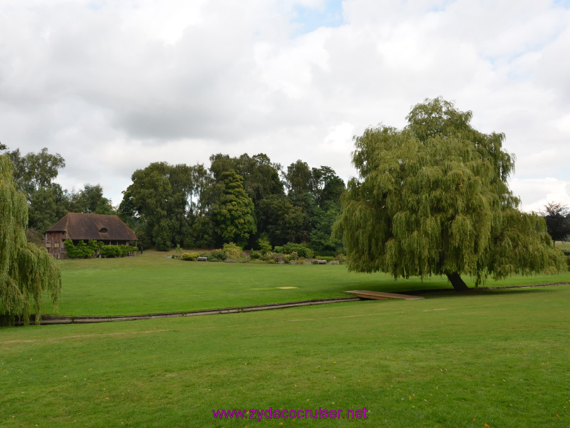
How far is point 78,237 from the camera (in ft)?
196

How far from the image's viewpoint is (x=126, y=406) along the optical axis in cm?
669

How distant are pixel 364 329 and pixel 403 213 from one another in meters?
12.5

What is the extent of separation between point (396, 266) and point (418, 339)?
1445 cm

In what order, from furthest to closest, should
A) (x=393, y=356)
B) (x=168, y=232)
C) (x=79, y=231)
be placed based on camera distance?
1. (x=168, y=232)
2. (x=79, y=231)
3. (x=393, y=356)

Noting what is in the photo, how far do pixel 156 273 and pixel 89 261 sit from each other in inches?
680

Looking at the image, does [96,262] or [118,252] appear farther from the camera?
[118,252]

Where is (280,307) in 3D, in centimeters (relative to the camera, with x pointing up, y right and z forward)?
(-511, -22, 2260)

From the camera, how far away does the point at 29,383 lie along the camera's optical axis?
824cm

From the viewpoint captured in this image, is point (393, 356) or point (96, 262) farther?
point (96, 262)

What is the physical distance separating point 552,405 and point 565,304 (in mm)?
12666

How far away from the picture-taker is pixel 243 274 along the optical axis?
40.3m

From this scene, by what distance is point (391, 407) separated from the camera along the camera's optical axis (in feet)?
20.0

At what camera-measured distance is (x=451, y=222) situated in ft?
74.7

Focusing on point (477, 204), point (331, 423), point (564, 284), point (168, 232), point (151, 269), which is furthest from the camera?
point (168, 232)

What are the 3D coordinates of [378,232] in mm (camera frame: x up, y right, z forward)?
(-1134, 5707, 25150)

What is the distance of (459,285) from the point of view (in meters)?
27.2

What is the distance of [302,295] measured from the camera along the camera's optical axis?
25.8 meters

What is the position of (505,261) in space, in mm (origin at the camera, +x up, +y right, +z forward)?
(-2709, 12535, 23394)

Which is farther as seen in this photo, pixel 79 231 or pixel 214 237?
pixel 214 237

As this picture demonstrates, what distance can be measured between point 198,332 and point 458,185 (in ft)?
55.0

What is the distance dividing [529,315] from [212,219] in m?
64.5

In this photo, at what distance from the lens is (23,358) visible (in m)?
10.6
